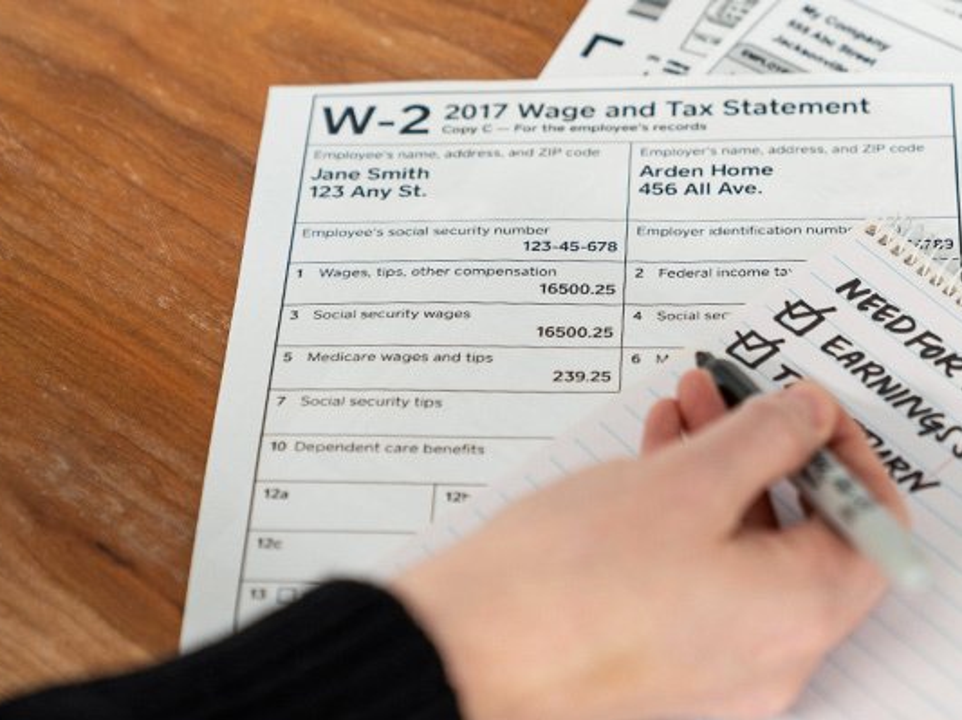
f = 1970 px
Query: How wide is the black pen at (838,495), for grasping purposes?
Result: 1.3cm
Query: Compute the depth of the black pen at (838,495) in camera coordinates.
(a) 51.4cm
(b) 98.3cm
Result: a
